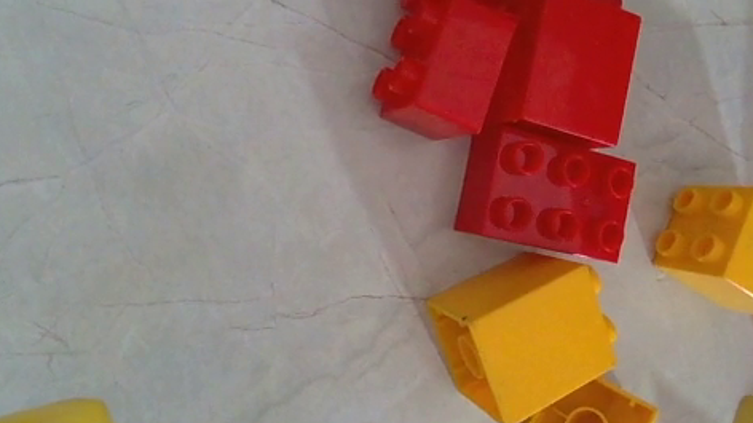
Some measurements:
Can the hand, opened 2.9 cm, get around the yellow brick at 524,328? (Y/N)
N
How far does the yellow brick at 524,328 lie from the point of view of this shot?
The yellow brick at 524,328 has a depth from the camera of 166 mm.
